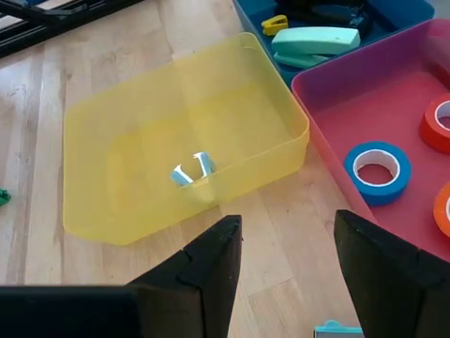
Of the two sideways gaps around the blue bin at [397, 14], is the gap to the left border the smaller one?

no

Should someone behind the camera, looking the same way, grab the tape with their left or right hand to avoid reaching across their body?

right

